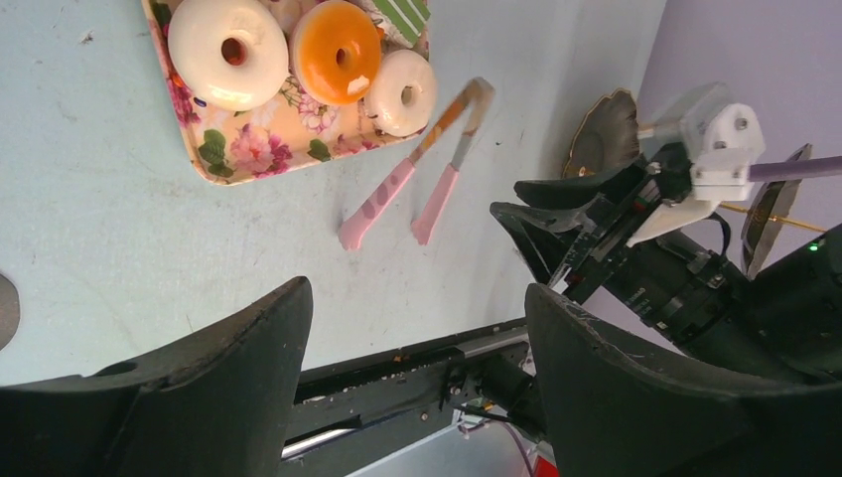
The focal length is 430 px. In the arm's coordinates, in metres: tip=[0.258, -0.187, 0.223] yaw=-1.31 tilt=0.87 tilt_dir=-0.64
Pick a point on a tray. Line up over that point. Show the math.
Tray: pixel (252, 144)
Going straight down, the gripper lands at: (215, 183)
Error right in the image: about 0.034 m
Error up in the image: about 0.020 m
Image right, in the arm's axes = (cos(yaw), sin(yaw)) = (cos(-1.31), sin(-1.31)) = (0.258, -0.966)
Image up, in the arm's axes = (-sin(yaw), cos(yaw)) = (0.966, 0.258)
Move = error right * image right + error up * image up = 0.034 * (0.258, -0.966) + 0.020 * (0.966, 0.258) = (0.028, -0.028) m
Target = tip + move = (0.258, -0.187) + (0.028, -0.028) = (0.286, -0.215) m
Distance to move = sqrt(0.028^2 + (-0.028)^2) = 0.040 m
Lined up already (within 0.02 m)? 0.040 >= 0.02, so no
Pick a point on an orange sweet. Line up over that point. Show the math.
Orange sweet: pixel (335, 39)
Going straight down, the gripper lands at: (215, 183)
Error right in the image: about 0.087 m
Error up in the image: about 0.090 m
Image right, in the arm's axes = (cos(yaw), sin(yaw)) = (cos(-1.31), sin(-1.31)) = (0.258, -0.966)
Image up, in the arm's axes = (-sin(yaw), cos(yaw)) = (0.966, 0.258)
Move = error right * image right + error up * image up = 0.087 * (0.258, -0.966) + 0.090 * (0.966, 0.258) = (0.109, -0.061) m
Target = tip + move = (0.258, -0.187) + (0.109, -0.061) = (0.367, -0.248) m
Distance to move = sqrt(0.109^2 + (-0.061)^2) = 0.125 m
Lined up already (within 0.02 m)? 0.125 >= 0.02, so no
